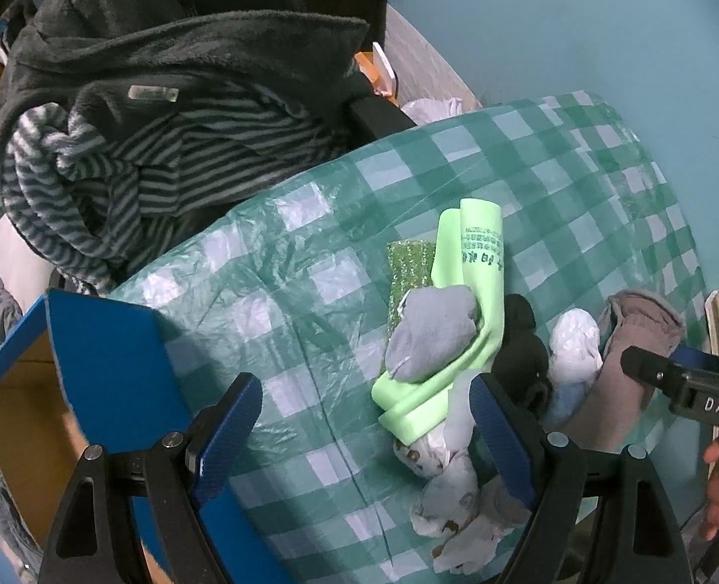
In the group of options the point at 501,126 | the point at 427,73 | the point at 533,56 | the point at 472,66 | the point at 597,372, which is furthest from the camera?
the point at 427,73

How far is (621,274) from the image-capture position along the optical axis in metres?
0.209

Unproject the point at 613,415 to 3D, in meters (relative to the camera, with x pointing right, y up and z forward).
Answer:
(0.153, -0.075, 0.128)

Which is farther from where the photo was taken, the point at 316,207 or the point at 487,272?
the point at 316,207

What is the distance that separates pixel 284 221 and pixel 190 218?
0.292 meters

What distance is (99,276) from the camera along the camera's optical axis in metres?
0.332

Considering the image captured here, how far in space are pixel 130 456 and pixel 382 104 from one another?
38.7 cm

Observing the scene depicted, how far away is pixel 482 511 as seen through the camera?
0.154 metres

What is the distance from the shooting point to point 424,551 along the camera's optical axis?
0.590 feet

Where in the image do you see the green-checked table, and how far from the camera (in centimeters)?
(542, 164), 22.6 centimeters

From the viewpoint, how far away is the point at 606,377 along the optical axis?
14.8 cm

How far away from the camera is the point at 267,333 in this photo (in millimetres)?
209

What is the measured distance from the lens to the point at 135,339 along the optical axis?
0.176 m

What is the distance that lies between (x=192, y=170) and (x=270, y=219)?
23.3 centimetres

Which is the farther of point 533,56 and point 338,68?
point 533,56

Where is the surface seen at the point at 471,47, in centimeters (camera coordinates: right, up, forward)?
(23.4, 51.9, 46.8)

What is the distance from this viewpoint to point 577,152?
0.747 feet

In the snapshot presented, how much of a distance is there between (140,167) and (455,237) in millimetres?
412
